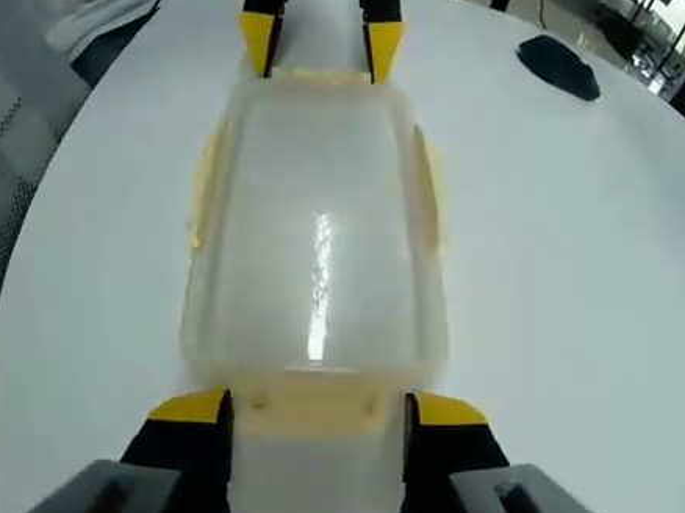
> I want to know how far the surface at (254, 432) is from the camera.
4.7 in
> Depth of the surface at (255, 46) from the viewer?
6.7 in
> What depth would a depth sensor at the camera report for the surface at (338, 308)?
5.7 in
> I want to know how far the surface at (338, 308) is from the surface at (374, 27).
6.4 in
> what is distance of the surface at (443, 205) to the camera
6.8 in
